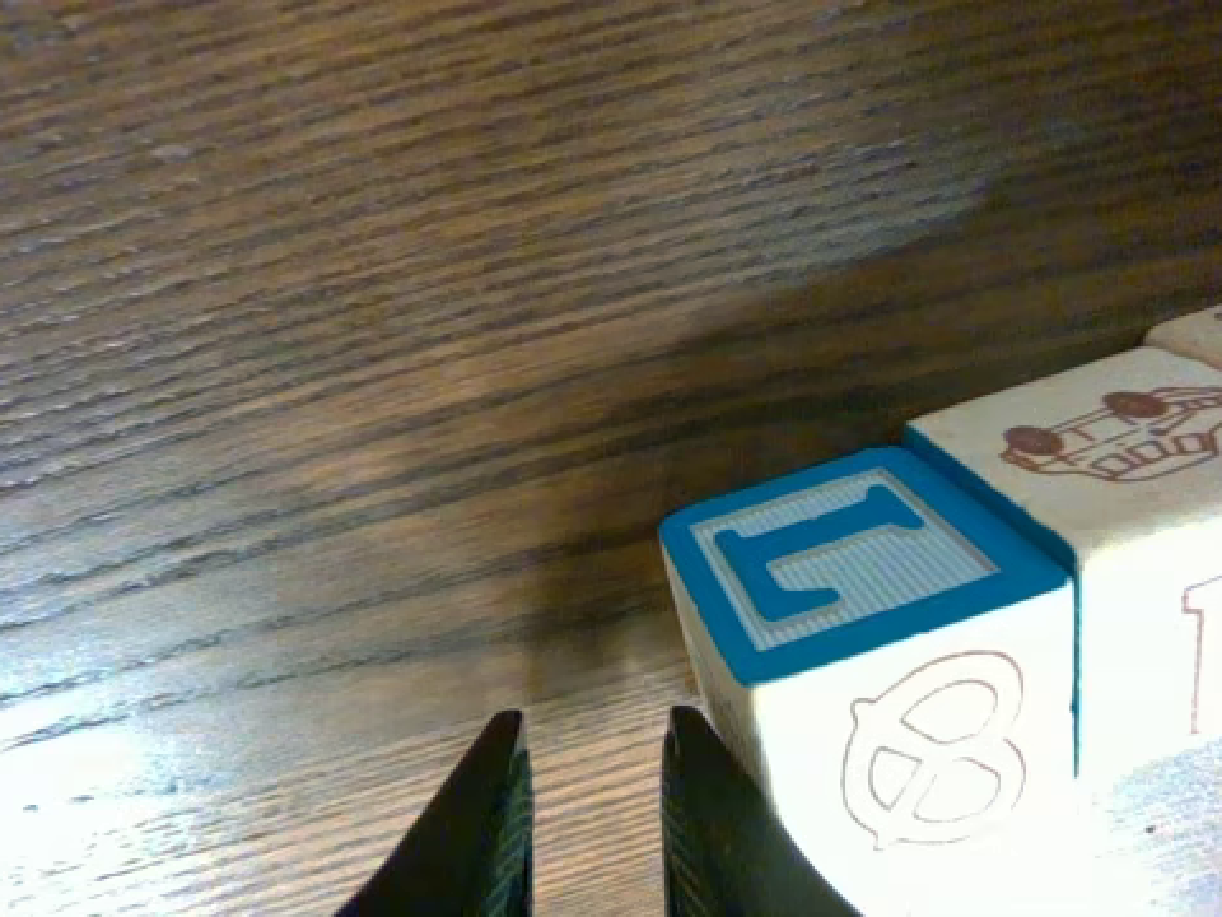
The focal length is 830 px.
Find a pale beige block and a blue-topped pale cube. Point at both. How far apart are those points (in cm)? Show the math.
Pale beige block: pixel (1210, 492), depth ≈ 7.1 cm
Blue-topped pale cube: pixel (871, 607), depth ≈ 7.2 cm
Difference in the image plane ≈ 3.1 cm
Depth difference = 7.2 - 7.1 = 0.1 cm
Total distance = sqrt(difference in the image plane^2 + depth difference^2) = sqrt(3.1^2 + 0.1^2) = 3.1 cm
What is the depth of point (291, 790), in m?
0.101
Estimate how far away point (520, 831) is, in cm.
8.0
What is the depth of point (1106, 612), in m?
0.071
